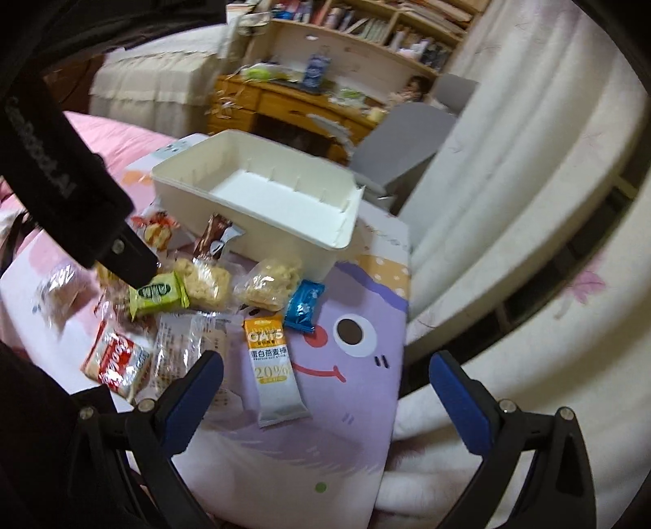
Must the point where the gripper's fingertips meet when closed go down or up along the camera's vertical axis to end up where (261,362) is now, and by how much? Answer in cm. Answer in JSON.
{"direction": "down", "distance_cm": 5.2}

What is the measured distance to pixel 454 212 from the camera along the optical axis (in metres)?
0.41

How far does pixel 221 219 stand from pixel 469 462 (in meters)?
0.44

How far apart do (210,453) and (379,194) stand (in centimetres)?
70.5

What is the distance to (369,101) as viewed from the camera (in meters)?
1.40

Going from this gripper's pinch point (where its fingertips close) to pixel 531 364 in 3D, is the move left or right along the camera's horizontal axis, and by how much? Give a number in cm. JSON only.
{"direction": "right", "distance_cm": 15.7}

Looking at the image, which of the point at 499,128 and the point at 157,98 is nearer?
the point at 499,128

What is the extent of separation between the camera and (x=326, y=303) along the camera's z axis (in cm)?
35.9

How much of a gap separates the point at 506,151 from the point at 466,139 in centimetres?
21.8

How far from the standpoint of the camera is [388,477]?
0.22 m

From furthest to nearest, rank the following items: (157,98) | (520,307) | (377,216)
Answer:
(157,98) > (377,216) > (520,307)

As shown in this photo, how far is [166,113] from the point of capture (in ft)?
3.69

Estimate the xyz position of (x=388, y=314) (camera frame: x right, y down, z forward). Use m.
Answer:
(0.100, 0.056, 0.389)

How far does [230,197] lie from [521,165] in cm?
48.6

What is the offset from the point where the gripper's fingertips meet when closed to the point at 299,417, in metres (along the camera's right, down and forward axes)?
(-0.030, 0.110, 0.108)

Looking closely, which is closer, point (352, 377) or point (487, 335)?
point (352, 377)

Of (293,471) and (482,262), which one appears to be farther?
(482,262)

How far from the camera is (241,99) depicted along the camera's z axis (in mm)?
1109

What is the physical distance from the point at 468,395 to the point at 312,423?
0.21m

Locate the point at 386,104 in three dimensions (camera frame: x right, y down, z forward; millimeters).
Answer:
(405, -1184, 1342)

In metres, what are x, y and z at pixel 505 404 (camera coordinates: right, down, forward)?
(0.068, 0.047, 0.067)

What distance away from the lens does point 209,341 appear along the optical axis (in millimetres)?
221

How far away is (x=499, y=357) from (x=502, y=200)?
8.59 inches

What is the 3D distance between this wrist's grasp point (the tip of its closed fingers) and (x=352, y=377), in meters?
0.19

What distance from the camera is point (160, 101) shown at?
3.461 ft

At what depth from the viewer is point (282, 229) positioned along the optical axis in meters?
0.29

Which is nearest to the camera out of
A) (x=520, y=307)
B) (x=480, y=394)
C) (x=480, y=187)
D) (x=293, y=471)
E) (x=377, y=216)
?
(x=480, y=394)
